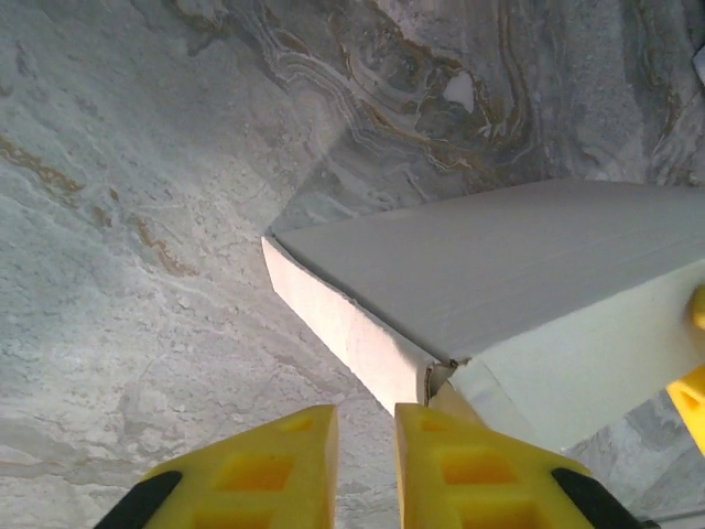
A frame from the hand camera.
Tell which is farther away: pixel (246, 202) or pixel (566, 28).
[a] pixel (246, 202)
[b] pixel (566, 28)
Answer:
b
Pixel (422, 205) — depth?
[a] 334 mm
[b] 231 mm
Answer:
b
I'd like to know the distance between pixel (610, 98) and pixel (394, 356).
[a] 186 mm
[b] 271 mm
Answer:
b
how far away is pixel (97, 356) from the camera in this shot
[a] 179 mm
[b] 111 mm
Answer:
a
